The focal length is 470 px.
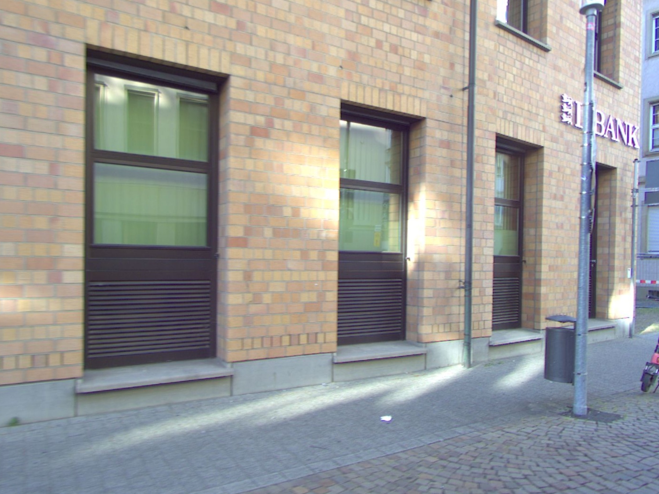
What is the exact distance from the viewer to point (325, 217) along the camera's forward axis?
589cm

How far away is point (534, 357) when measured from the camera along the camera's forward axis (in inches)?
304

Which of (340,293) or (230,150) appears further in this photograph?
(340,293)

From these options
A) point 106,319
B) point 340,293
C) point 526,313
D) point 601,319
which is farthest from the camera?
point 601,319

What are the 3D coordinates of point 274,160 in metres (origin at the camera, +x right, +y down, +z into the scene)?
(-0.65, -0.98, 5.50)

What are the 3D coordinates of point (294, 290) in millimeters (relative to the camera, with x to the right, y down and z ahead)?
(-435, 517, 5689)

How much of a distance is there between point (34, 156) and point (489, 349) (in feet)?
22.3

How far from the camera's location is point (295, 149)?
571cm

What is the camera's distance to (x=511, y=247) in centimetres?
897

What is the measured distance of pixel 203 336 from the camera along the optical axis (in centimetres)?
535

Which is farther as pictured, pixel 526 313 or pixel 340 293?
pixel 526 313

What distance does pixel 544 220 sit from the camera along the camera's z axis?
28.6ft

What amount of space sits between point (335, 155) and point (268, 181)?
63.2 inches

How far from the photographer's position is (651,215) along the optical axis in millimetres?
21140

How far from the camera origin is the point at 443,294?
278 inches

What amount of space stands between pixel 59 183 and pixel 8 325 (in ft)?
4.39

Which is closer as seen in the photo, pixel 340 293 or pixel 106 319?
pixel 106 319

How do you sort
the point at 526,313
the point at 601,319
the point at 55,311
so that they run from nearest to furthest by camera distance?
the point at 55,311 → the point at 526,313 → the point at 601,319

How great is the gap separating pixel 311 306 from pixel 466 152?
130 inches

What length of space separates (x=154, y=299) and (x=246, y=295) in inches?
40.6

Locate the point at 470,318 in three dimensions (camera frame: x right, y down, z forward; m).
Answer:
(2.18, 1.07, 7.43)

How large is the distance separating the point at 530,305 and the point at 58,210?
25.3 ft

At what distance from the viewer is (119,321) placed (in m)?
4.87
